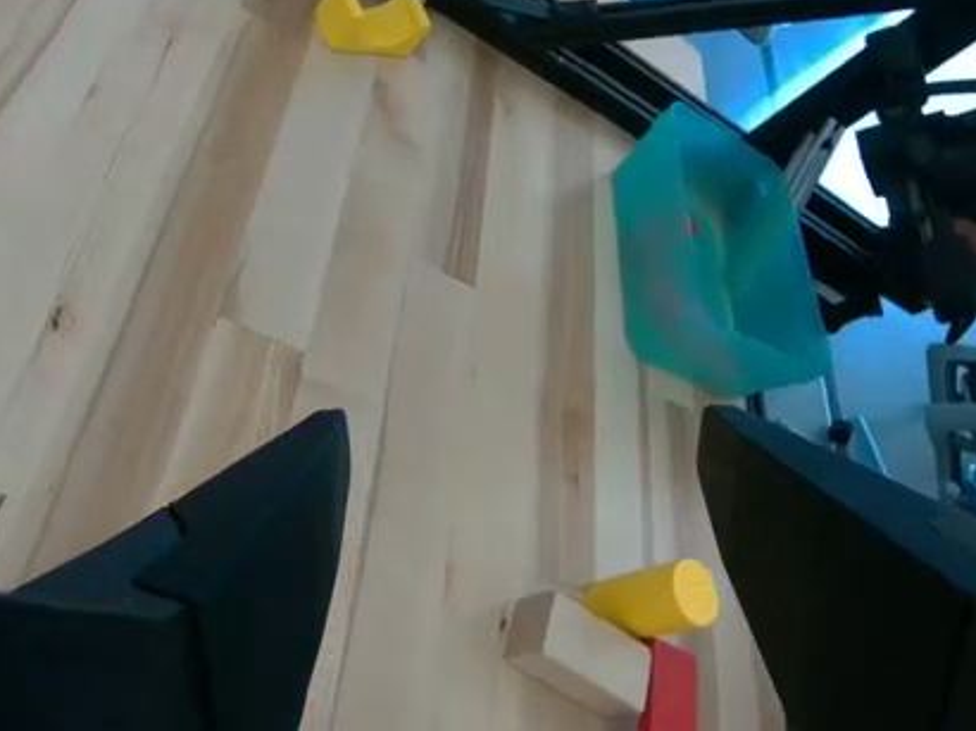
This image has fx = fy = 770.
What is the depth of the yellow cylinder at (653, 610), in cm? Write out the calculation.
Actual size ≈ 2.9 cm
Edge pixels: (643, 569), (659, 634)
Size in the image = sqrt((659 - 643)^2 + (634 - 569)^2) = 67 px
Depth = focal length * actual size / size in the image = 770 * 2.9 / 67 = 33.3 cm
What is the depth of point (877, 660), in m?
0.07
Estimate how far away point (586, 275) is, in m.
0.50
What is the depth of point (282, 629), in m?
0.08
